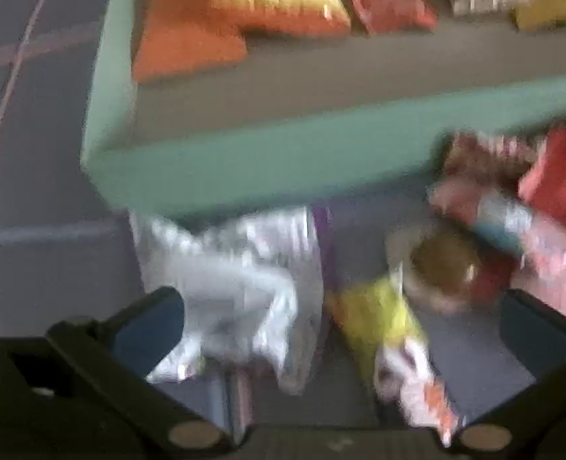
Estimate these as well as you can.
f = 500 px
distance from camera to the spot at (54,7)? 0.359 meters.
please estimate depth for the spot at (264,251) 0.221 meters.
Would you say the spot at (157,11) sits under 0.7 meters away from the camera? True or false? True.
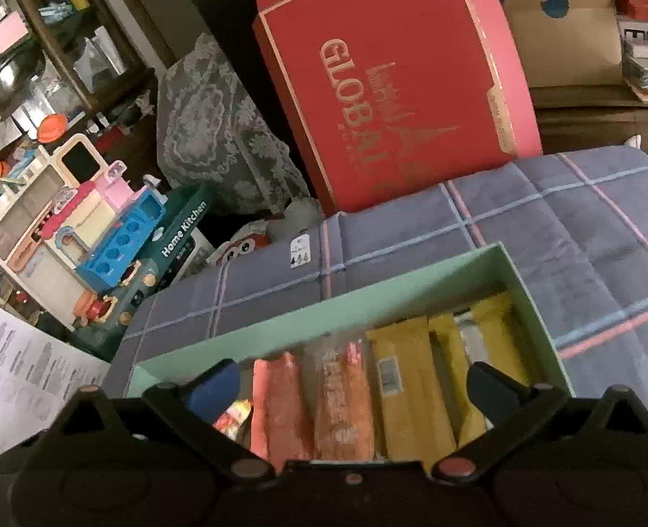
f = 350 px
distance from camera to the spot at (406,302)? 0.273 meters.
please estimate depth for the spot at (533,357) 0.201 meters.
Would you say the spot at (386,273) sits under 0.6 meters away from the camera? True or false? True.
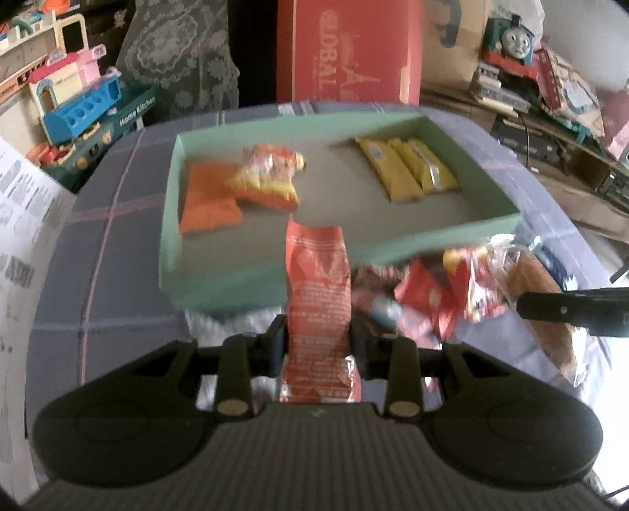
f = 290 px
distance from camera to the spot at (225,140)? 0.361 meters.
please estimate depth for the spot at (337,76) 0.576 meters.
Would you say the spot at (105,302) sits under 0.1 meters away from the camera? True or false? False.
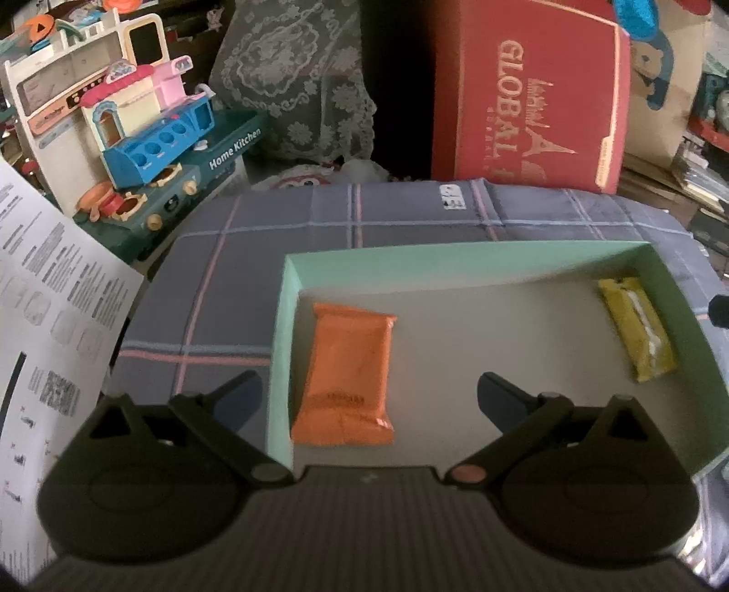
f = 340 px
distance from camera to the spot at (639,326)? 0.248 meters.
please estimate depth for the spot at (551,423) 0.074 meters.
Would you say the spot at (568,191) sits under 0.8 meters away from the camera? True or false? True.
